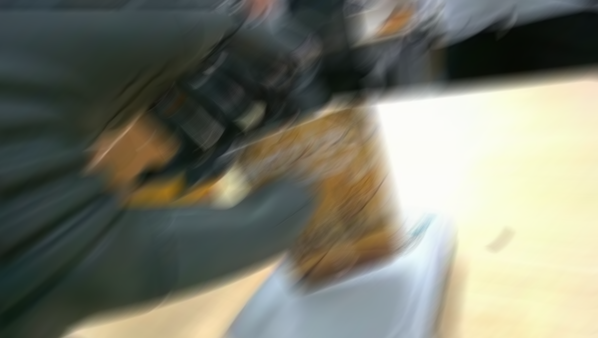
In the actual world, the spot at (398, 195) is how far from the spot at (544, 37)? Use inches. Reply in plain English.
roughly 21.9in
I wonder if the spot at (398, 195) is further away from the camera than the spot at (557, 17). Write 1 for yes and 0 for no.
0
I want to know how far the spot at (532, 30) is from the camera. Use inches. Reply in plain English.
The spot at (532, 30) sits about 22.6in away.
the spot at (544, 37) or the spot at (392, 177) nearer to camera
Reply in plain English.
The spot at (392, 177), by the look of it.
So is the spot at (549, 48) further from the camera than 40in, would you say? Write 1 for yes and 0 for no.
0
